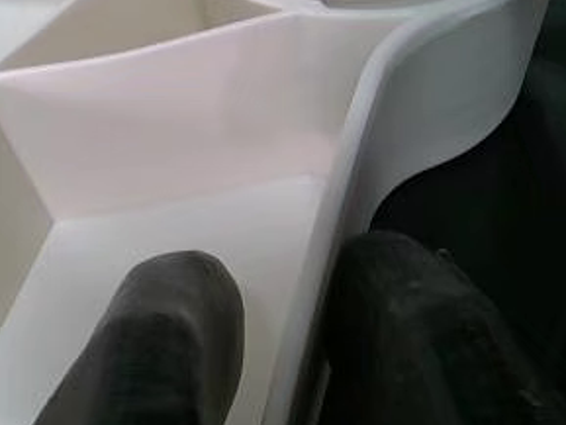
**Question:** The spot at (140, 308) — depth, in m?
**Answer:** The z-distance from the camera to the spot at (140, 308) is 0.073 m.

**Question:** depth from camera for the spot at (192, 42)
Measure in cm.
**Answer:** The spot at (192, 42) has a depth from the camera of 12.1 cm.

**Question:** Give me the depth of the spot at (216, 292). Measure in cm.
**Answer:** In this image, the depth of the spot at (216, 292) is roughly 8.2 cm.

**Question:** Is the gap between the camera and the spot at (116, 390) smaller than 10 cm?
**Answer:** Yep

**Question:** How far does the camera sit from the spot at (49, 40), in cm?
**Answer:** The spot at (49, 40) has a depth from the camera of 13.7 cm.

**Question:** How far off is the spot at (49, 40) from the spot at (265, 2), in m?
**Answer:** The Euclidean distance from the spot at (265, 2) to the spot at (49, 40) measures 0.042 m.

